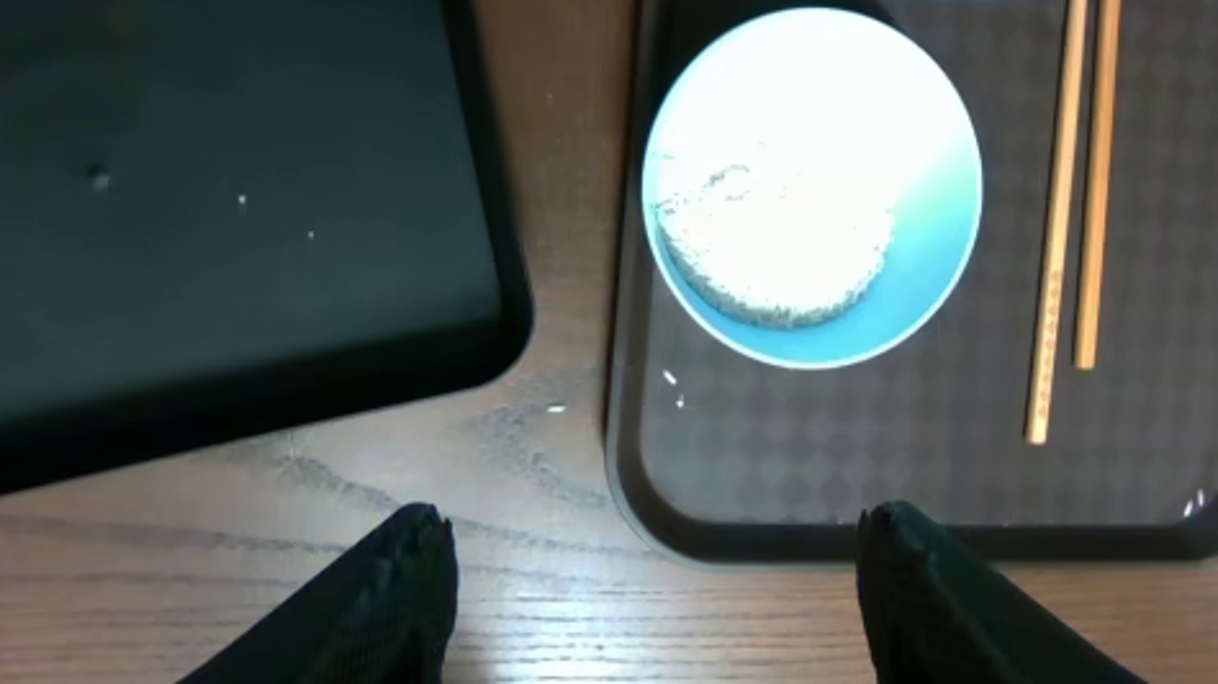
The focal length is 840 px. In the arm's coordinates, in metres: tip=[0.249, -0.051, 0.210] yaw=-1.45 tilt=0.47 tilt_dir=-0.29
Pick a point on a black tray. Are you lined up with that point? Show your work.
Black tray: at (170, 253)
Spot straight below the gripper: (533, 339)
Gap right in the picture ≈ -0.121 m
Gap up in the picture ≈ 0.026 m
Picture right, in the arm's axes = (cos(yaw), sin(yaw)) = (cos(-1.45), sin(-1.45)) = (0.121, -0.993)
Picture up, in the arm's axes = (-sin(yaw), cos(yaw)) = (0.993, 0.121)
Move = gap right · picture right + gap up · picture up = -0.121 · (0.121, -0.993) + 0.026 · (0.993, 0.121) = (0.011, 0.123) m
Goal = tip + move = (0.249, -0.051) + (0.011, 0.123) = (0.260, 0.072) m
Distance to move = √(0.011² + 0.123²) = 0.123 m
Lined up (within 0.02 m)? 0.123 ≥ 0.02, so no
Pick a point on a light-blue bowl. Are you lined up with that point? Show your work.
Light-blue bowl: at (787, 47)
Spot straight below the gripper: (533, 339)
Gap right in the picture ≈ 0.084 m
Gap up in the picture ≈ 0.099 m
Picture right, in the arm's axes = (cos(yaw), sin(yaw)) = (cos(-1.45), sin(-1.45)) = (0.121, -0.993)
Picture up, in the arm's axes = (-sin(yaw), cos(yaw)) = (0.993, 0.121)
Move = gap right · picture right + gap up · picture up = 0.084 · (0.121, -0.993) + 0.099 · (0.993, 0.121) = (0.108, -0.071) m
Goal = tip + move = (0.249, -0.051) + (0.108, -0.071) = (0.357, -0.122) m
Distance to move = √(0.108² + (-0.071)²) = 0.129 m
Lined up (within 0.02 m)? 0.129 ≥ 0.02, so no
